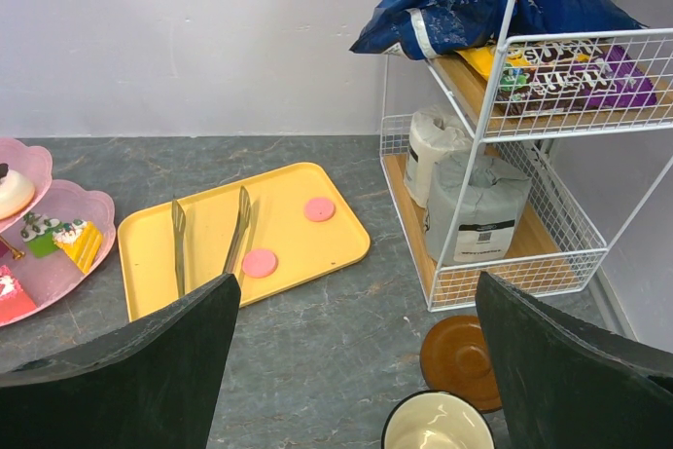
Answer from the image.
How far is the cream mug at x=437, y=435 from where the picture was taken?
15.3 in
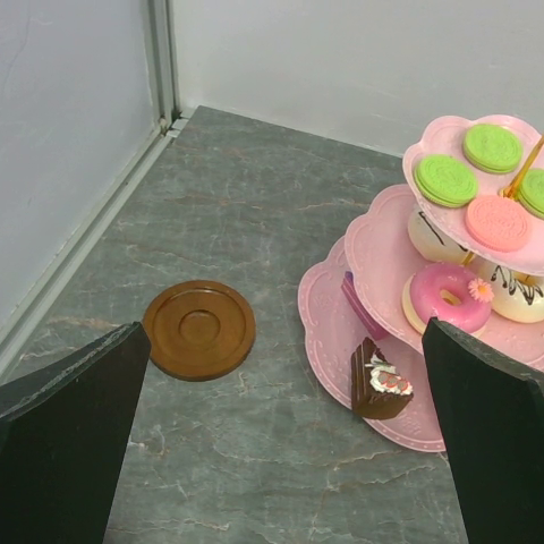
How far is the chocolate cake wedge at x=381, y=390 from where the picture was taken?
16.4 in
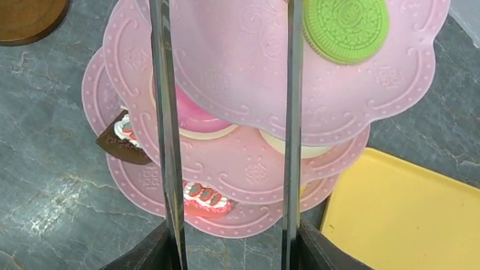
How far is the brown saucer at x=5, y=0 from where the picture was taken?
13.8 in
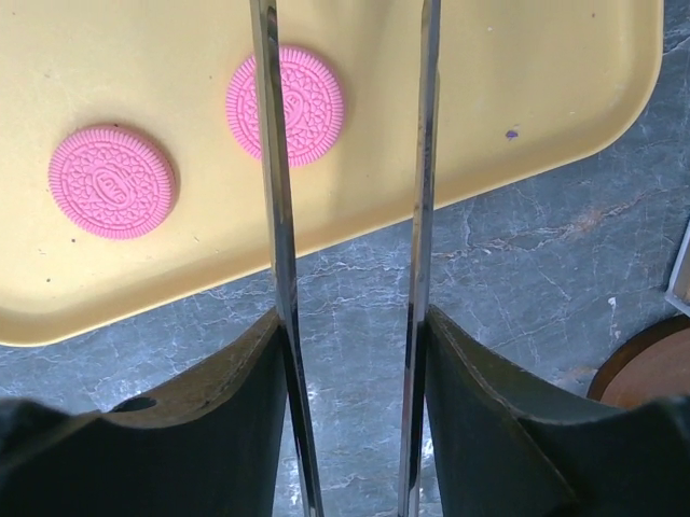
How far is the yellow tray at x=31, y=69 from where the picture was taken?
6.3 in
